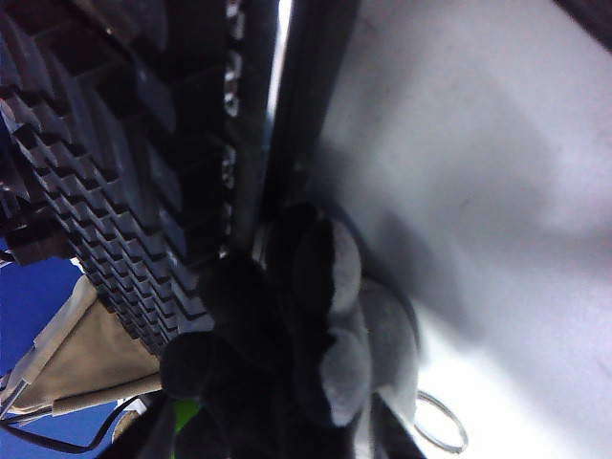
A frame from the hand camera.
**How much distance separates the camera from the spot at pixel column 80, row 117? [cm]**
Approx. 12.5 centimetres

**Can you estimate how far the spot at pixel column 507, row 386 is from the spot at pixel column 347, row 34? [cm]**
Approx. 9.9 centimetres

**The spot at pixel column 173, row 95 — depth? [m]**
Approx. 0.081 metres

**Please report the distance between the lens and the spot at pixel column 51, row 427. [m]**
Approx. 0.494 metres

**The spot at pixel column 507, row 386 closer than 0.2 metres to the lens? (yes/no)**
Yes

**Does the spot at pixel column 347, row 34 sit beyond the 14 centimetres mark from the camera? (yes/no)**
No

